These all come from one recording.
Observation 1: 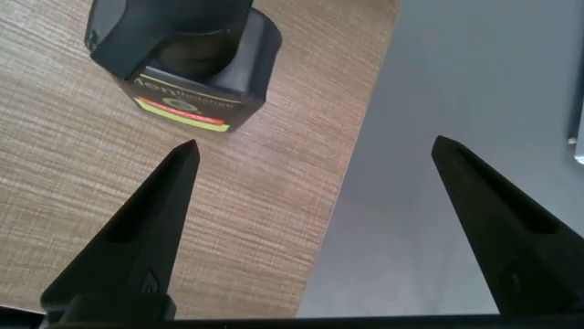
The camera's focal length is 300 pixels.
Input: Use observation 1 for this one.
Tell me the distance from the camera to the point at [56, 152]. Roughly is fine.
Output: roughly 0.17 m
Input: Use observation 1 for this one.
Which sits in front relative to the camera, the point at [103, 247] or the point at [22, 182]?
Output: the point at [103, 247]
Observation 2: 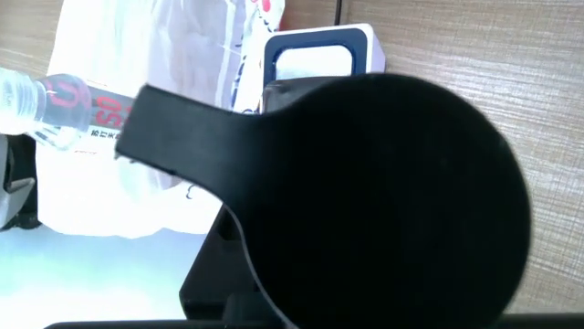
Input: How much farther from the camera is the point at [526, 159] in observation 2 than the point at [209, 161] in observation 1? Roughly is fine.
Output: 0.03 m
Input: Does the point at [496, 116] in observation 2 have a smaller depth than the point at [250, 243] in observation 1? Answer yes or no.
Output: no
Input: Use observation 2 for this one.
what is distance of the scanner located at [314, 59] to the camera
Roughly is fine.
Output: roughly 0.24 m
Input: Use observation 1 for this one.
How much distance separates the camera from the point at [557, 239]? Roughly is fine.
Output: roughly 0.07 m
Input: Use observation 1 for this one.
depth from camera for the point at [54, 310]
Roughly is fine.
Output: roughly 0.06 m
